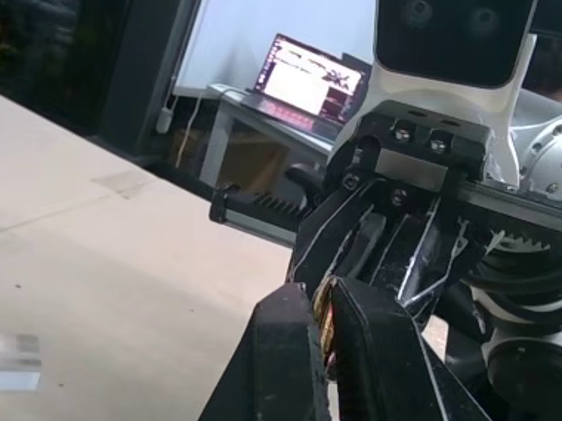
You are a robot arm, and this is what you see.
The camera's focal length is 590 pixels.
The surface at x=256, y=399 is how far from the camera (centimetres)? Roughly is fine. About 6 cm.
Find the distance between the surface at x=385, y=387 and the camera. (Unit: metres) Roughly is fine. About 0.07 m.
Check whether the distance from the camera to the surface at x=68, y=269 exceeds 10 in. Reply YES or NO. YES.
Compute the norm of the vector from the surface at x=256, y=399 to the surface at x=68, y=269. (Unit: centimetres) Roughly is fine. About 42 cm.
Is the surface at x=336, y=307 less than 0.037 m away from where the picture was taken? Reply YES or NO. NO.
